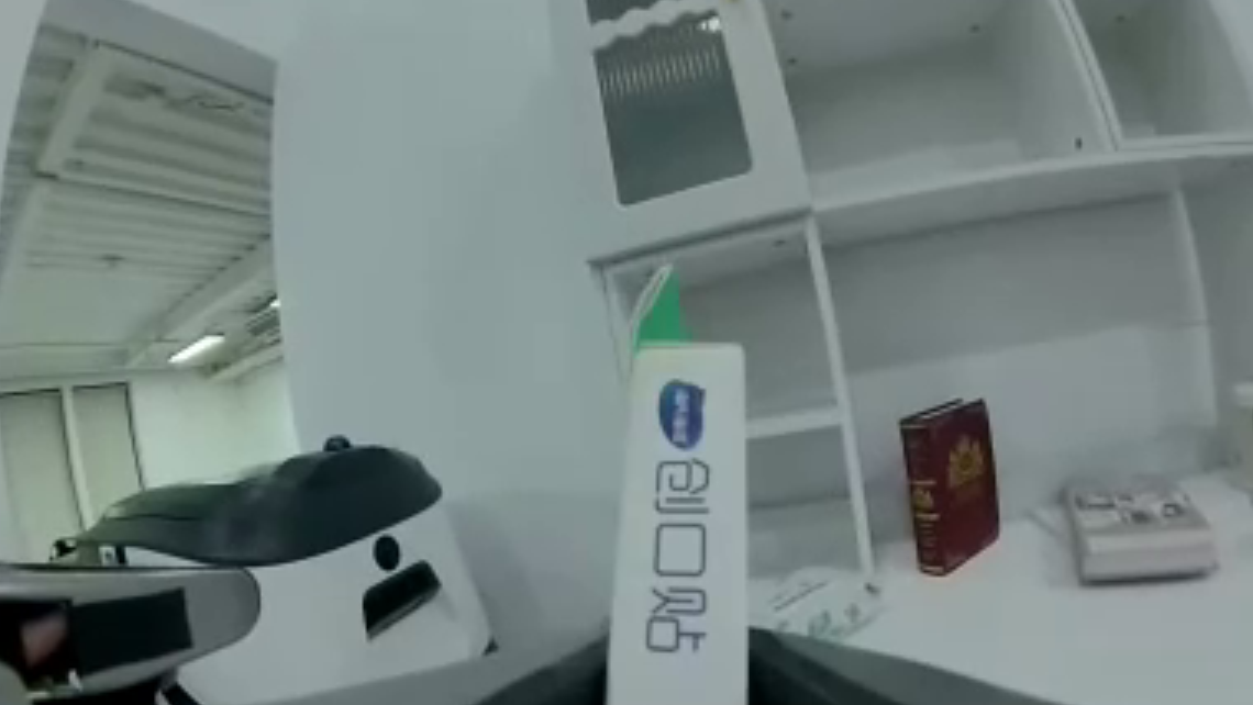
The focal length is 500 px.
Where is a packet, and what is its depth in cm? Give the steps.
Location: (684, 594)
Edges: (613, 614), (748, 620)
Apparent span = sqrt((748 - 613)^2 + (620 - 614)^2) = 135 px
True span ≈ 2.6 cm
Depth = focal length * true span / apparent span = 500 * 2.6 / 135 = 9.6 cm
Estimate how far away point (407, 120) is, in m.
1.061
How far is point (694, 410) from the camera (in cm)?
10.4
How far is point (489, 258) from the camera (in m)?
1.018
